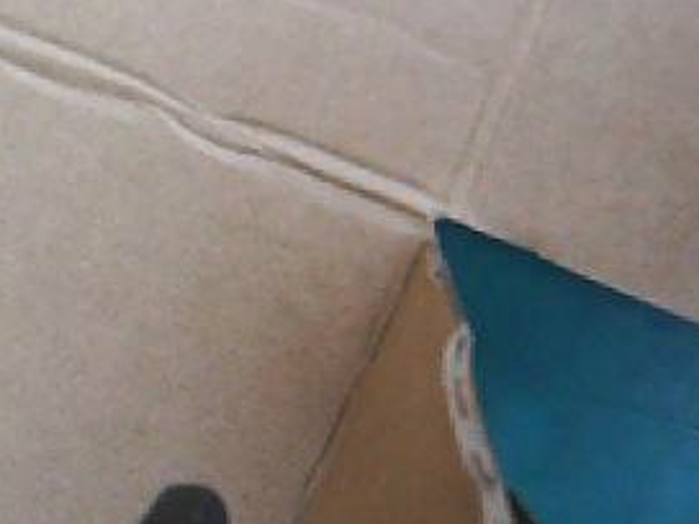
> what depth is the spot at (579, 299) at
about 15.1 centimeters
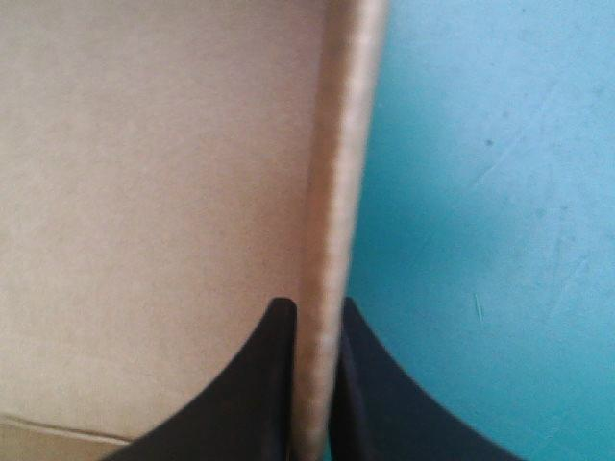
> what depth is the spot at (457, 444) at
about 6.3 centimeters
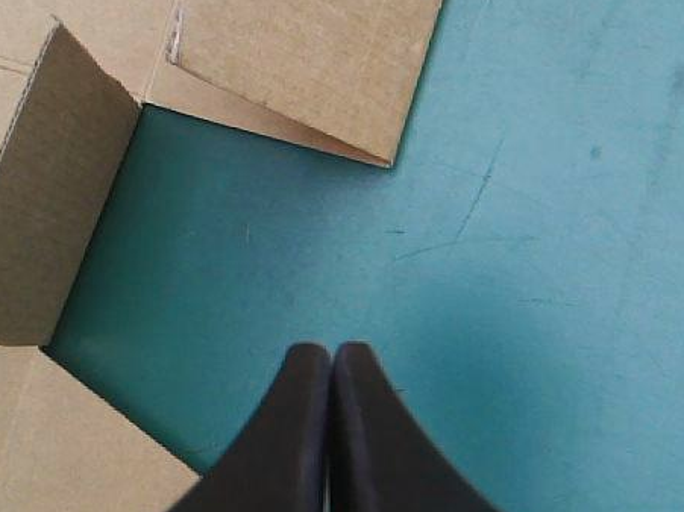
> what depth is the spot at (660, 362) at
about 25.2 centimeters
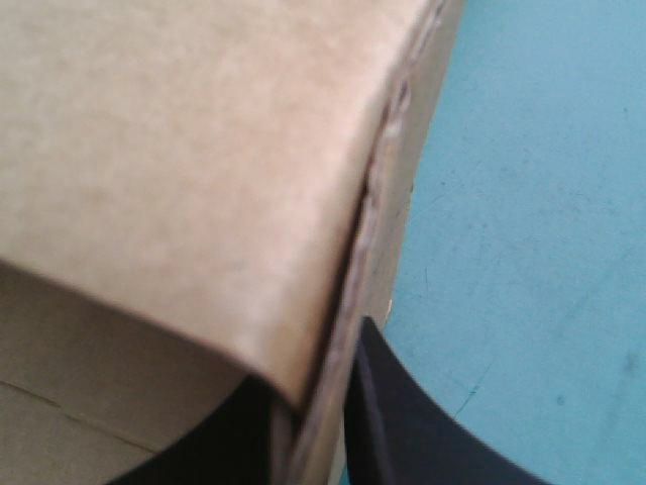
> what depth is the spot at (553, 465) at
about 20.8 centimeters
